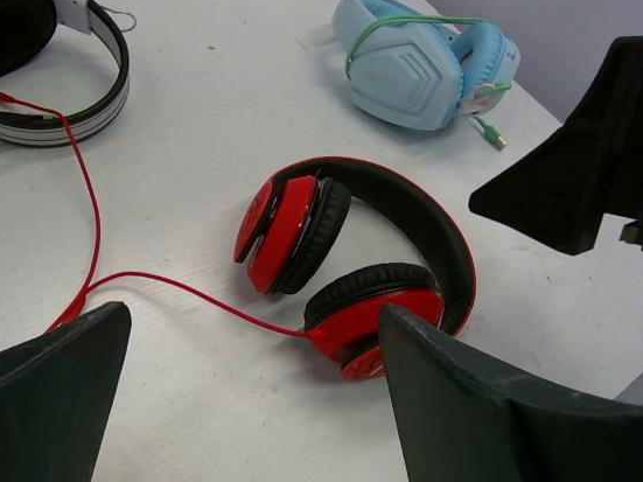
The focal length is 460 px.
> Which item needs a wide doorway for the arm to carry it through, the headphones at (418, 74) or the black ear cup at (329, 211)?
The headphones.
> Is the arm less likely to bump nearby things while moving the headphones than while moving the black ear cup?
No.
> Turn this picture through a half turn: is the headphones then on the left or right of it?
Left.
